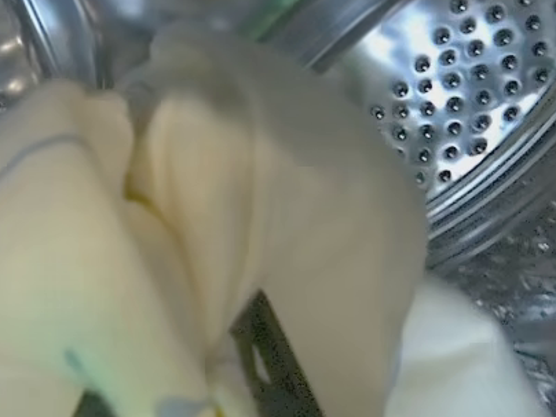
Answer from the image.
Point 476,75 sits 35.3 centimeters from the camera.
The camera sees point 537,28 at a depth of 33.5 centimeters.
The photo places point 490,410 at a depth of 15.2 centimeters.
